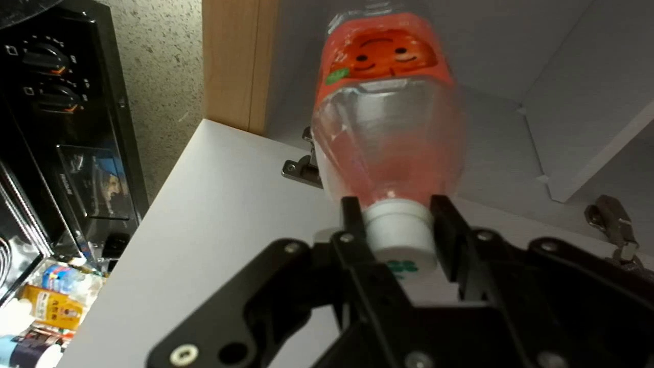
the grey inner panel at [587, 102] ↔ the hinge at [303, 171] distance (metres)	0.359
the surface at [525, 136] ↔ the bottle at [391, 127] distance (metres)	0.466
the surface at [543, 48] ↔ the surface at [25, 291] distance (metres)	1.356
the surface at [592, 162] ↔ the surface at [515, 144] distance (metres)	0.119
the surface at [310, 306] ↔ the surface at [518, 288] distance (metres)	0.062
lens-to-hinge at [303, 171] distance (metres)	0.393
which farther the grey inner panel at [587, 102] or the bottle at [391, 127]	grey inner panel
